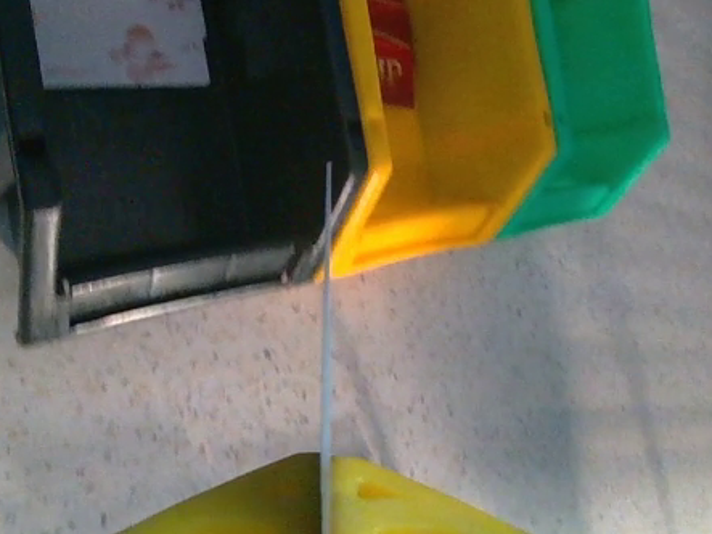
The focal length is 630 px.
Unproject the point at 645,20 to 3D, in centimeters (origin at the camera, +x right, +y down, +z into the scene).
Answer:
(17.1, -14.6, 37.7)

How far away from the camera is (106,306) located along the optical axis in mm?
211

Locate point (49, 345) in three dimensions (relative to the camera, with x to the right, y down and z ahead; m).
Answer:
(-0.117, 0.030, 0.231)

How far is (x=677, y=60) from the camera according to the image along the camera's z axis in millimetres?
578

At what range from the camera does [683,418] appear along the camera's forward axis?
0.543 m

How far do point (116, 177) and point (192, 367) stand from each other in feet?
0.281

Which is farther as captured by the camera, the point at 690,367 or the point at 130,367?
the point at 690,367

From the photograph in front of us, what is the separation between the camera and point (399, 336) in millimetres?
344

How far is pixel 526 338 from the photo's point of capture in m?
0.415

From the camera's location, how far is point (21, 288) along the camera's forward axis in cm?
18.0

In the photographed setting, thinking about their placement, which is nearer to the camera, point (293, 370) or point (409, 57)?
point (293, 370)

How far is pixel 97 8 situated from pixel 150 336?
5.27 inches

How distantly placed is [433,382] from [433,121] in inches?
5.72

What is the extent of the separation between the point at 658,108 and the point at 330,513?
0.379 metres

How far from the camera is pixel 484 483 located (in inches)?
14.96

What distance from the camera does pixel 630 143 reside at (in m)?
0.393

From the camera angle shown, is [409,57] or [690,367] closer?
[409,57]

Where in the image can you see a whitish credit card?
(327,343)

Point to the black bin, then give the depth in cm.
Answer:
(172,119), 25.8 cm
